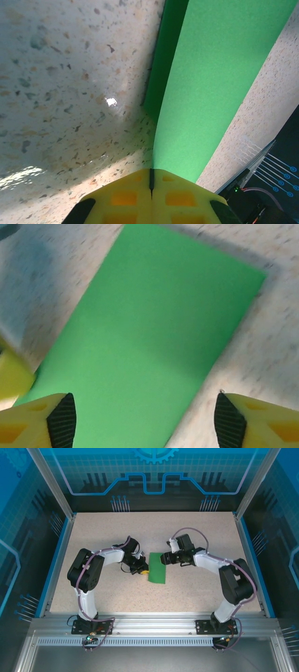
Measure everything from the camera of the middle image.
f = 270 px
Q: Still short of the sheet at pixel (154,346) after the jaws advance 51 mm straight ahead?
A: yes
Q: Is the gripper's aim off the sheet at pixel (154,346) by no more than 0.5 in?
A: no
